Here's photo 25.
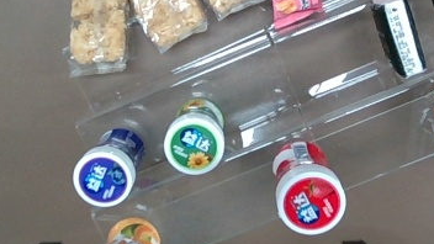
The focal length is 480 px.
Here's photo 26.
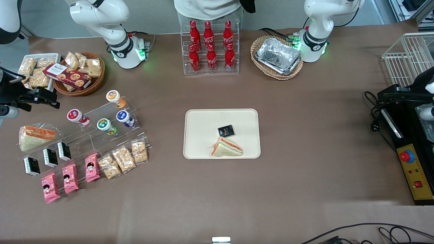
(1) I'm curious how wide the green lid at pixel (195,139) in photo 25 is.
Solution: approx. 0.055 m
